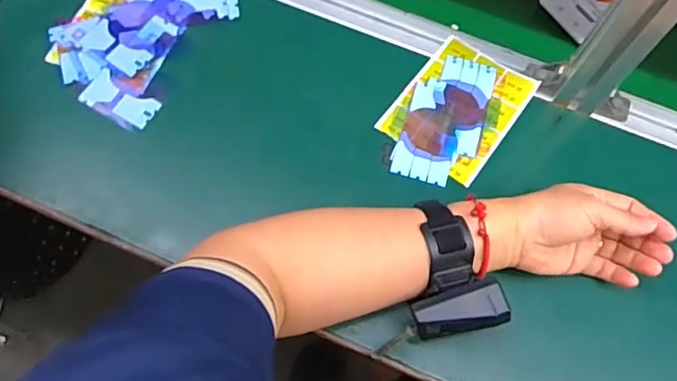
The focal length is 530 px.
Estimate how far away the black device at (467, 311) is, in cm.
40.3
